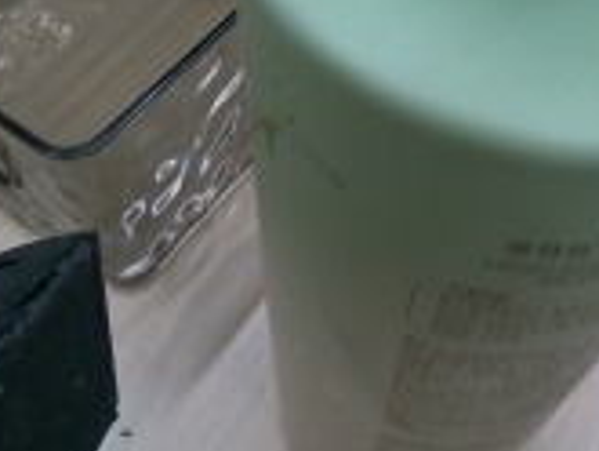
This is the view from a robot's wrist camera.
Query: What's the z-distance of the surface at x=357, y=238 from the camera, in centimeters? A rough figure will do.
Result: 11 cm from the camera.
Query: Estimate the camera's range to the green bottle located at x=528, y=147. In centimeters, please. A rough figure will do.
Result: Approximately 8 cm.
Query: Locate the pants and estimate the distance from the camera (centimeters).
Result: This photo doesn't show any pants.
